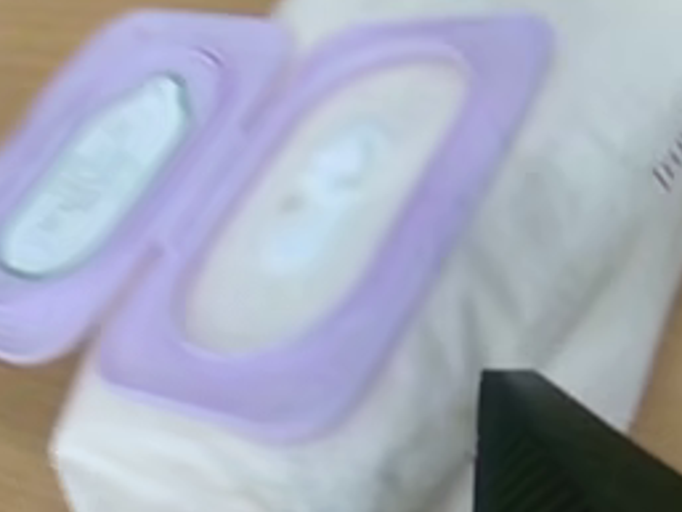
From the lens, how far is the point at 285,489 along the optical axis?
0.604 ft

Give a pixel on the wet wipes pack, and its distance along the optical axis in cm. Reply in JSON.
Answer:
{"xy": [484, 245], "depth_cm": 20.7}

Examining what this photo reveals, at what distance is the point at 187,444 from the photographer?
0.641 feet

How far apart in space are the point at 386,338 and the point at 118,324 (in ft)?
0.198

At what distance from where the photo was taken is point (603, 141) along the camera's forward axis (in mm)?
212

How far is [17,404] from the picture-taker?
1.008ft

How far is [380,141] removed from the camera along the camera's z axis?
0.227 m

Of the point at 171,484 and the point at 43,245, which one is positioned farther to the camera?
the point at 43,245

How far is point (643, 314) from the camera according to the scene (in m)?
0.222

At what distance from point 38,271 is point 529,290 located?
0.112 meters

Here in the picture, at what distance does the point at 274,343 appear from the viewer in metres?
0.202

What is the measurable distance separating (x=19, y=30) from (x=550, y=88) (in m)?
0.247

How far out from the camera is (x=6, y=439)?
0.302m

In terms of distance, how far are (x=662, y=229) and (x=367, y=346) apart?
7.1cm

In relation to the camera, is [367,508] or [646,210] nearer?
[367,508]

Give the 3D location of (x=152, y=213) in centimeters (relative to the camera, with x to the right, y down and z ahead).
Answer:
(-4.4, -1.0, 24.1)

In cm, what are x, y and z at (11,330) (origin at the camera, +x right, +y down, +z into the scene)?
(-7.2, 1.6, 22.4)

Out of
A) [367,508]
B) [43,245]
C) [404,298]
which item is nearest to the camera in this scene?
[367,508]
